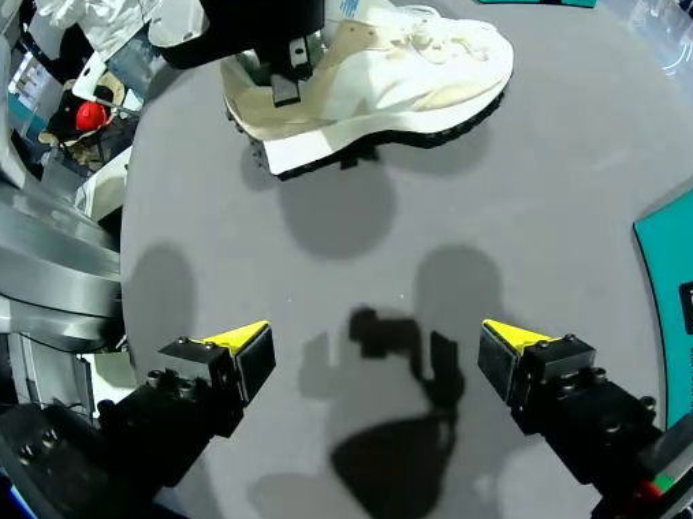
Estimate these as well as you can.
Prompt: What's the straight distance from the white sneaker at [398, 64] over to the surface at [484, 250] (centimetres)? Roughly is fine.
Response: Roughly 17 centimetres.

Prompt: depth from camera for the surface at [556, 12]
[centimetres] Roughly is fine.
Response: Roughly 25 centimetres.

Prompt: What is the depth value of the white sneaker at [398, 64] (centimetres)? Roughly is fine.
Response: Roughly 19 centimetres.

